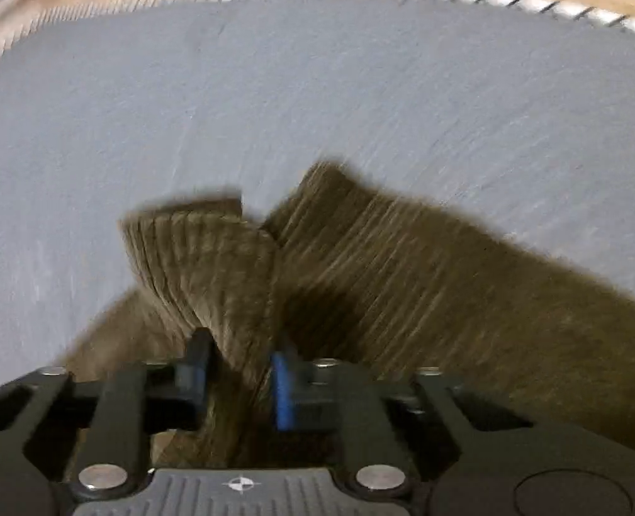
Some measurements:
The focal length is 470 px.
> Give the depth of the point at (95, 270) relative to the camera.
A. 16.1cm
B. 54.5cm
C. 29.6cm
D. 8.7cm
C. 29.6cm
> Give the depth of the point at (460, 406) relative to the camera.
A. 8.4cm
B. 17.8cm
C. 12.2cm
A. 8.4cm
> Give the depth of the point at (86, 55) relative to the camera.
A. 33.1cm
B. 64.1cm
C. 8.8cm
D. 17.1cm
B. 64.1cm
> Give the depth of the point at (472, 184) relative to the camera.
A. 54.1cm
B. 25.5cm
B. 25.5cm
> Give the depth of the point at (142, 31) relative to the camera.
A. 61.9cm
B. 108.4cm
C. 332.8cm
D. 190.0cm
A. 61.9cm
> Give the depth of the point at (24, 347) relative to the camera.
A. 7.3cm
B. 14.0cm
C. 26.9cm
C. 26.9cm
